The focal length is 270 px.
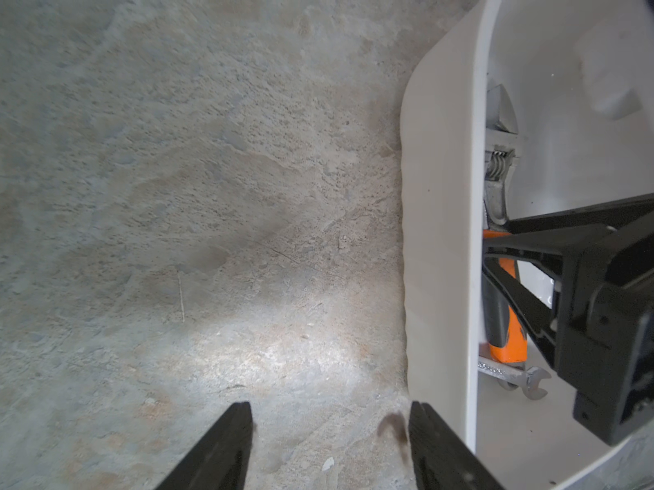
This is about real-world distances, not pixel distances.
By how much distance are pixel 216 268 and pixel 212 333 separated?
3.2 centimetres

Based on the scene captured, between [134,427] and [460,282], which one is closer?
[460,282]

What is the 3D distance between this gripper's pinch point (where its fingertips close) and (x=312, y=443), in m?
0.096

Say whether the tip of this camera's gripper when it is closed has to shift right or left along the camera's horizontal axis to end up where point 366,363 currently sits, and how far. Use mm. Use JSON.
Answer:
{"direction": "right", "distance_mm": 22}

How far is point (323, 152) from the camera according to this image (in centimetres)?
14.4

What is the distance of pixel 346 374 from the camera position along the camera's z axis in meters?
0.167

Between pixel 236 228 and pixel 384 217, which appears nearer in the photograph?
pixel 236 228

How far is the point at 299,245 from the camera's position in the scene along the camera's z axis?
0.484 feet

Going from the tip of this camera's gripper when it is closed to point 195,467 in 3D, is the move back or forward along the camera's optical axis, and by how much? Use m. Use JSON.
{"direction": "back", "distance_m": 0.031}

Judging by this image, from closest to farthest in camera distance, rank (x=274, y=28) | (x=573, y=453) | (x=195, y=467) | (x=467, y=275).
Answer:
(x=195, y=467) < (x=467, y=275) < (x=274, y=28) < (x=573, y=453)

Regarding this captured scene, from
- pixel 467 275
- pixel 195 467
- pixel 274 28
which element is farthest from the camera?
pixel 274 28

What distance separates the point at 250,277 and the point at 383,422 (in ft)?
0.426

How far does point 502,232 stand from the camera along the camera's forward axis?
0.544 ft

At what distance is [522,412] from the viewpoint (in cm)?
18.3

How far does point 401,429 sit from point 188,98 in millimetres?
222

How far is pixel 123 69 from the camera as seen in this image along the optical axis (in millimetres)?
114

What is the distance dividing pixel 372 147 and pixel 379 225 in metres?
0.041

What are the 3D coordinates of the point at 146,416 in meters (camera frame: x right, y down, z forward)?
(-0.088, 0.079, 0.135)

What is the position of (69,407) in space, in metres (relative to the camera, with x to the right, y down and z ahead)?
(-0.115, 0.068, 0.124)

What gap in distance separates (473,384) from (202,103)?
6.35 inches

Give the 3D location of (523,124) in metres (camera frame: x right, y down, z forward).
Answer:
(0.127, -0.073, 0.174)

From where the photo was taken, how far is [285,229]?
144mm

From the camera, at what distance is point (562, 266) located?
11.0 centimetres

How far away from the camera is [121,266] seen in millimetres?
124

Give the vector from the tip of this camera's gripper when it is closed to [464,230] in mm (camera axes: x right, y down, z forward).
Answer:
(49, -58, 9)

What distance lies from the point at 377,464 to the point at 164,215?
0.197 meters

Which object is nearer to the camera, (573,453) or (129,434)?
(129,434)
